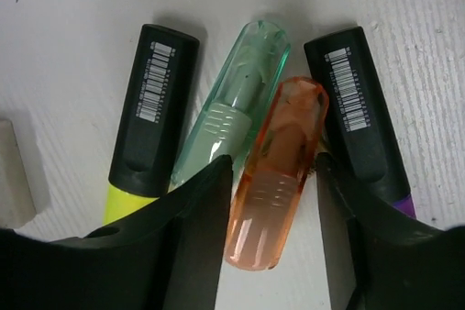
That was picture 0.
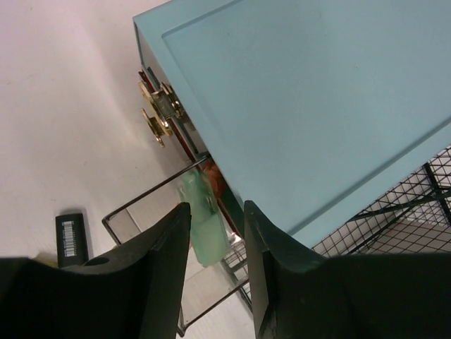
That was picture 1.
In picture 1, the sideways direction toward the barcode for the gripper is left.
